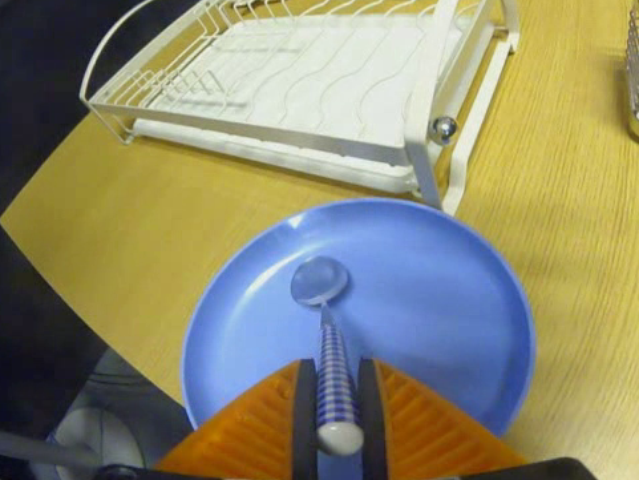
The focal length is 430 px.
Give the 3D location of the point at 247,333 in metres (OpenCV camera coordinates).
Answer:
(-0.046, 0.069, 0.274)

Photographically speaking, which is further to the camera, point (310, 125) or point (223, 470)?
point (310, 125)

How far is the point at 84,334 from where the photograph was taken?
1088 millimetres

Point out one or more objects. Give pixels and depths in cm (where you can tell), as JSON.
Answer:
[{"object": "blue plate", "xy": [437, 298], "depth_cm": 23.8}, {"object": "white wire dish rack", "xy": [311, 71]}, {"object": "spoon", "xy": [331, 337]}]

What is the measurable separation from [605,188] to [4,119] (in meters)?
1.068

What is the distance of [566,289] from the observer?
217 mm

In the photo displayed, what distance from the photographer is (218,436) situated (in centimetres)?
10.0

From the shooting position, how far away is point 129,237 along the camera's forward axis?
1.304 ft

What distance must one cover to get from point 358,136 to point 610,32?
0.287 meters

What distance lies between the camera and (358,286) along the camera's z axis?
0.264 m

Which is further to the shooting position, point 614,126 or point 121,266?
point 121,266

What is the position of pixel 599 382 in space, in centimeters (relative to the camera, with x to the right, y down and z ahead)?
(14.2, 9.0, 18.0)

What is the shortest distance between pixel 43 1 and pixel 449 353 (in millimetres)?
1074

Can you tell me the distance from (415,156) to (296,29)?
347 millimetres

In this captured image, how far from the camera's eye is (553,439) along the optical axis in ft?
0.575

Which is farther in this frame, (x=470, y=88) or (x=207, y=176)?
(x=207, y=176)

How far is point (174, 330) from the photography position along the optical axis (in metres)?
0.312

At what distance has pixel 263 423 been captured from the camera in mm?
108
